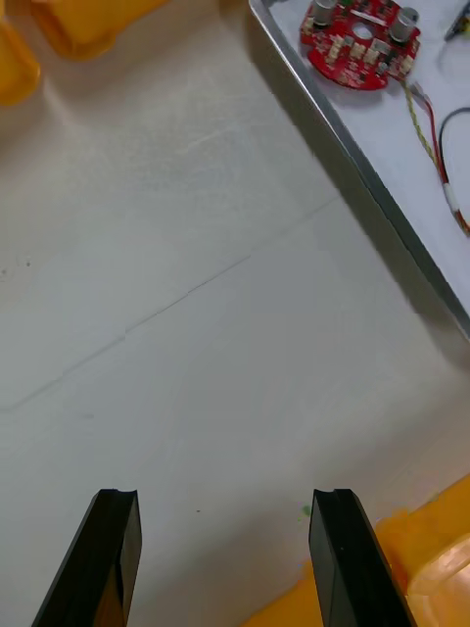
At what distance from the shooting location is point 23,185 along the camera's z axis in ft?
0.949

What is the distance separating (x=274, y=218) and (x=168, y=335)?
0.120 meters

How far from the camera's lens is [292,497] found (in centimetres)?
29.4

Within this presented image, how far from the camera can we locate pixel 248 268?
29.5 cm

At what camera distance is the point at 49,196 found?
29.0 centimetres

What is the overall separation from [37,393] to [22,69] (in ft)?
0.775

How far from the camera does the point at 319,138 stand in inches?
11.87

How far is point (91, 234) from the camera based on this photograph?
0.290 m

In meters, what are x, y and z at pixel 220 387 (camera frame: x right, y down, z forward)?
(-0.004, 0.056, 0.292)

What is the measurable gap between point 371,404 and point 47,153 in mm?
313

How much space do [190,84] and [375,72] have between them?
0.469 feet

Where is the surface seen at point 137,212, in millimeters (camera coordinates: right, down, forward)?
(-67, -76, 292)

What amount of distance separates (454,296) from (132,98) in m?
0.294

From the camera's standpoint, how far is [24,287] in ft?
0.943

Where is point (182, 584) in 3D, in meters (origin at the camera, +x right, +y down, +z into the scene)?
(-0.033, 0.205, 0.289)

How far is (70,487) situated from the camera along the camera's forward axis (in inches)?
11.21

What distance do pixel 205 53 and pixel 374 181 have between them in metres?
0.166

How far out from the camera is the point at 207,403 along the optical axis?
0.956 ft
